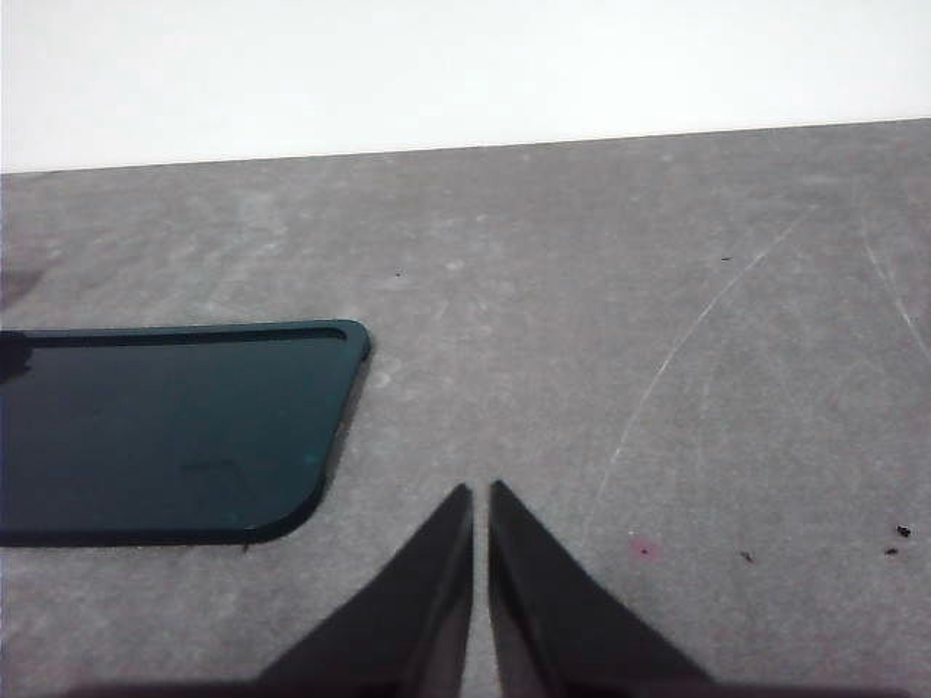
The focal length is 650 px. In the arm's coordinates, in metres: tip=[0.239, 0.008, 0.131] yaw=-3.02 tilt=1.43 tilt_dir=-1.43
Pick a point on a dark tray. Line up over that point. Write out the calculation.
Dark tray: at (175, 429)
Where the gripper would land: below the image
Error right in the image ≈ -0.163 m
Error up in the image ≈ 0.172 m
Image right, in the arm's axes = (cos(yaw), sin(yaw)) = (cos(-3.02), sin(-3.02)) = (-0.993, -0.121)
Image up, in the arm's axes = (-sin(yaw), cos(yaw)) = (0.121, -0.993)
Move = error right × image right + error up × image up = -0.163 × (-0.993, -0.121) + 0.172 × (0.121, -0.993) = (0.183, -0.151) m
Target = tip + move = (0.239, 0.008) + (0.183, -0.151) = (0.422, -0.143) m
Length of the move = √(0.183² + (-0.151)²) = 0.237 m
Lined up already (within 0.02 m)? 0.237 ≥ 0.02, so no
